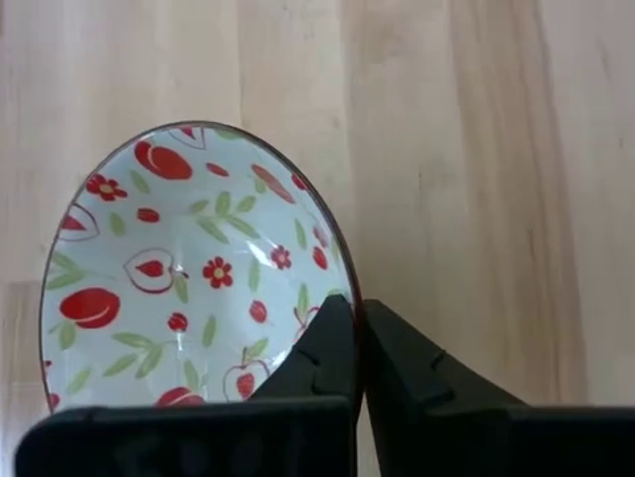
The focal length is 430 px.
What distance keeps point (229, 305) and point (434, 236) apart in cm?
10.3

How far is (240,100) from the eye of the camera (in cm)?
23.2

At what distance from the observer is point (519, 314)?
0.637 ft

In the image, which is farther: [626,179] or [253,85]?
[253,85]

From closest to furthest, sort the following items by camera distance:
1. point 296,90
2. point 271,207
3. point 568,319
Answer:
point 271,207, point 568,319, point 296,90

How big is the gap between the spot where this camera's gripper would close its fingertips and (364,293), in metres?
0.10

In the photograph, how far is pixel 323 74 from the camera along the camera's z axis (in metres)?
0.23

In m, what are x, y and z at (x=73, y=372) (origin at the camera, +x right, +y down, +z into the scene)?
(-0.085, 0.047, 0.148)

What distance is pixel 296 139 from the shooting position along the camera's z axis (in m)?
0.22

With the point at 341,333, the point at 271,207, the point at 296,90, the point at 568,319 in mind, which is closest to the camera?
the point at 341,333

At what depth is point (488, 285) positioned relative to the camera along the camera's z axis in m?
0.20

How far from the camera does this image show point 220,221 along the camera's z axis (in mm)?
155

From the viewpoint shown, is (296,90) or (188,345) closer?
(188,345)

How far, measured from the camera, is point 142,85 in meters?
0.24

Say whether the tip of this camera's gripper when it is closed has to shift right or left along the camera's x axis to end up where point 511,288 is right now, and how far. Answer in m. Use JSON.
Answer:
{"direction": "right", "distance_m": 0.078}

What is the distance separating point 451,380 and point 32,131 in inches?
10.97

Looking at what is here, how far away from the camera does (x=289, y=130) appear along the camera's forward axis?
0.23 metres

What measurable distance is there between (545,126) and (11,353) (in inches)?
11.94

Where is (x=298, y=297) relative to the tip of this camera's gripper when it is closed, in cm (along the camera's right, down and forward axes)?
(-1.8, 0.0, 3.7)

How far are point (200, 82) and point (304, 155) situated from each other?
74 mm

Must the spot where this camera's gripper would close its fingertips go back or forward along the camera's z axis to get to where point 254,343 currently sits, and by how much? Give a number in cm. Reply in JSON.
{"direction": "forward", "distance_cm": 4.6}

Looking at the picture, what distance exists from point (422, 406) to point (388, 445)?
2.3 centimetres

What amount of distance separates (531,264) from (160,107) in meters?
0.21

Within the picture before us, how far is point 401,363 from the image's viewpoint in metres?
0.07

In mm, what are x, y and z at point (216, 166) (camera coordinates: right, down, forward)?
(-34, -24, 144)

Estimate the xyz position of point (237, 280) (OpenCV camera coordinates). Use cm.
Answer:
(-2.9, 1.5, 15.9)
